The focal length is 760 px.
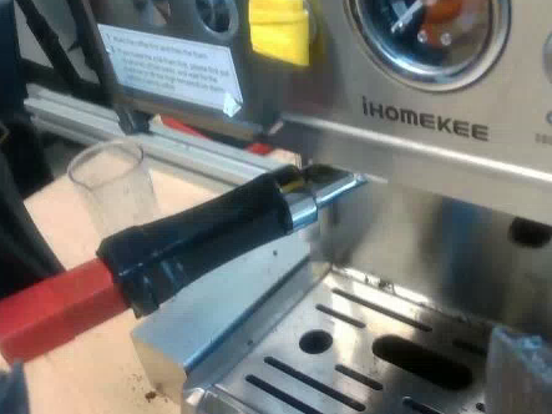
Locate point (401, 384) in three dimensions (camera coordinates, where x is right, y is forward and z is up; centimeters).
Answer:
(6.4, 38.5, -9.0)

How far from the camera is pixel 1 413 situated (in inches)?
3.67

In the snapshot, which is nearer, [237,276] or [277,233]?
[277,233]

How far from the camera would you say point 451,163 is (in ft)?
0.698

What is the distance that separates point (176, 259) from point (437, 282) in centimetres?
17.1

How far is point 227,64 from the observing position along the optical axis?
0.827 feet

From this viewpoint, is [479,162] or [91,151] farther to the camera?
[91,151]

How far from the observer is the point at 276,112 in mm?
250

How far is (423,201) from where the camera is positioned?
1.315ft

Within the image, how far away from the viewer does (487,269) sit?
39.5 cm

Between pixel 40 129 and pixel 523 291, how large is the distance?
2.008ft

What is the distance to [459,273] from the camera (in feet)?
1.340

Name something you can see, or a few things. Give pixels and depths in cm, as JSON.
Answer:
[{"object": "handle", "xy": [196, 237], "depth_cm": 31.8}, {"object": "coffee machine", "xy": [419, 131], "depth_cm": 21.5}]

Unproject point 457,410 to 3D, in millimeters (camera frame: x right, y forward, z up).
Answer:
(88, 367, -98)

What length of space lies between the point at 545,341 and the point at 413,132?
0.219 m

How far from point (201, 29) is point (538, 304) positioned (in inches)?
9.03

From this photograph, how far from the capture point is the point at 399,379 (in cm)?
38.9

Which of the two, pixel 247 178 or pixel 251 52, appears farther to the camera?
pixel 247 178
